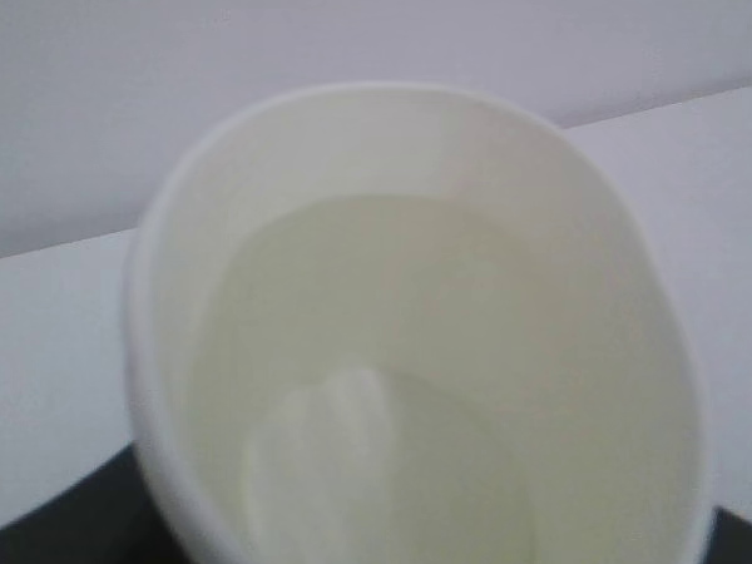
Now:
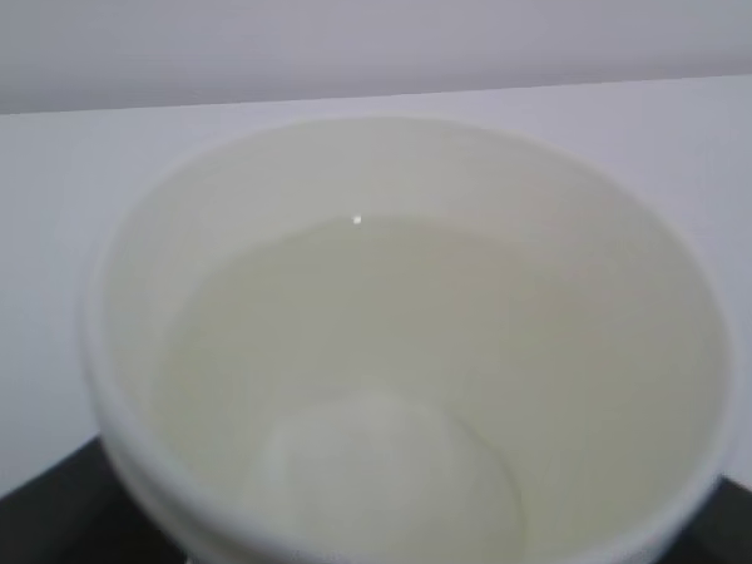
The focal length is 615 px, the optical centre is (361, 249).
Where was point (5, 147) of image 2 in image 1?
out of view
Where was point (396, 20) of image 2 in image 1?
[164, 158]
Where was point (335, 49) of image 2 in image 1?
[108, 190]
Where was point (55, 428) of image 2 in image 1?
out of view
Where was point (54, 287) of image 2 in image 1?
out of view
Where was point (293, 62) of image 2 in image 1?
[67, 207]
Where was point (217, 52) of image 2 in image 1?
out of view
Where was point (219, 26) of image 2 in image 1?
out of view
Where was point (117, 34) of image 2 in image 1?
out of view
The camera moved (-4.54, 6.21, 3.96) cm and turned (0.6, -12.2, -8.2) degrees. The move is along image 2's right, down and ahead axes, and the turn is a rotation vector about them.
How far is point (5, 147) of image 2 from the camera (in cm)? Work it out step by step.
In image 1: out of view, so can't triangulate
Estimated depth ≈ 25.0 cm
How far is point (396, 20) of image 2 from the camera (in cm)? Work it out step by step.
In image 1: (164, 158)
Lens distortion: small
Corrected for the turn = (164, 158) rotated by (-0.6, 12.2, 8.2) degrees = (315, 151)
Disparity in y = 151 − 20 = 131 px
Pixels from centre = 151 − 249 = -98 px
Depth = (focal length × move down − pixels from centre × move ahead) / disparity = (615 × 6.21 − (-98) × 3.96) / 131 = (3819.15 − (-388.08)) / 131 = 4207.23 / 131 = 32.1 cm
